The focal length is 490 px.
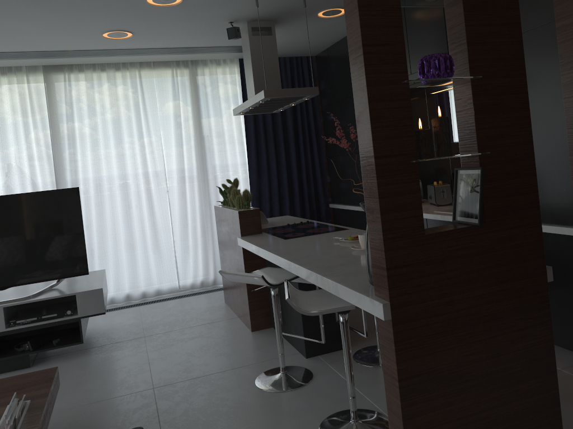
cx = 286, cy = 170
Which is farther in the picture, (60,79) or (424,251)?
(60,79)

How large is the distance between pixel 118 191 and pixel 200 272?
127cm

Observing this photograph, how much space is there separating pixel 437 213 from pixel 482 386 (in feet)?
7.26

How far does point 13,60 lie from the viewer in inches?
184

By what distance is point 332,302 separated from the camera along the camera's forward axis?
2272 mm

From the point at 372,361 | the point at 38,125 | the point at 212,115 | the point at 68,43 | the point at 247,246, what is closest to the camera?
the point at 372,361

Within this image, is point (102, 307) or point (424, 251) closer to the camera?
point (424, 251)

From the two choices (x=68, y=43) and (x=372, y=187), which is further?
(x=68, y=43)

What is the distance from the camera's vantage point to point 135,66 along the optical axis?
5362mm

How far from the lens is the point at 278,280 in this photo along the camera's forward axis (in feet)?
9.27

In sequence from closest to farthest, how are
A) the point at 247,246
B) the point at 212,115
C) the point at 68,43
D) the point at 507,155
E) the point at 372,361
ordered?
1. the point at 507,155
2. the point at 372,361
3. the point at 247,246
4. the point at 68,43
5. the point at 212,115

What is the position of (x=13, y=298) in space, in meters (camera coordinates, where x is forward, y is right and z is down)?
(3.76, -2.08, 0.97)

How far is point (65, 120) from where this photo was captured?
5.16 meters

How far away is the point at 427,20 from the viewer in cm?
382

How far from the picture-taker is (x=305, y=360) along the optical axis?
3.24 m

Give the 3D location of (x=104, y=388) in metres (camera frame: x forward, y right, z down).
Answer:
(3.14, -1.16, 1.39)

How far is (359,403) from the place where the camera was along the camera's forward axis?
8.52 ft

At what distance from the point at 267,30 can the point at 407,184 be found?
2990 millimetres

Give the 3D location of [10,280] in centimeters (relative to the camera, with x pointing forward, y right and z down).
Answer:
(375, -209, 84)

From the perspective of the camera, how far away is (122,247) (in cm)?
530

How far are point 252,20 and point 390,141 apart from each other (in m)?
2.83

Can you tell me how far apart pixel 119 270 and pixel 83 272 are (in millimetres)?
1356

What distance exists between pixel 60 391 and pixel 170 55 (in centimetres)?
330
